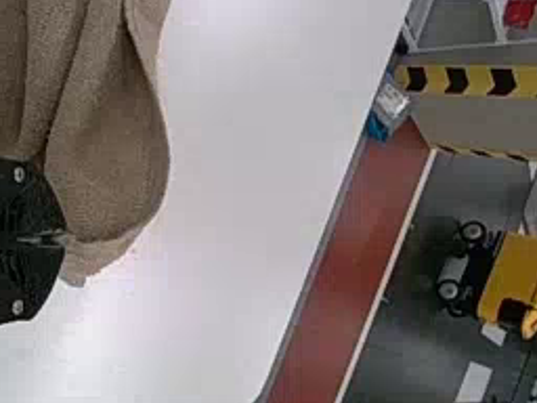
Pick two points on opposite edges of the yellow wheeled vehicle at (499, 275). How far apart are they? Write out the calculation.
Real size ~ 74.8 cm
Edge pixels: (484, 323), (514, 233)
Size in pixels = sqrt((514 - 484)**2 + (323 - 233)**2) = 95 px
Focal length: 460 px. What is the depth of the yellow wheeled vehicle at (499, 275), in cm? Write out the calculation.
Distance = focal length * real size / size in pixels = 460 * 74.8 / 95 = 362.2 cm
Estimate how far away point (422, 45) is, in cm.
221.1
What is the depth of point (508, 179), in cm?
470.3
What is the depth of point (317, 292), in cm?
232.0
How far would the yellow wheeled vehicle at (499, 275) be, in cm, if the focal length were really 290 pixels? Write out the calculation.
Distance = focal length * real size / size in pixels = 290 * 74.8 / 95 = 228.3 cm
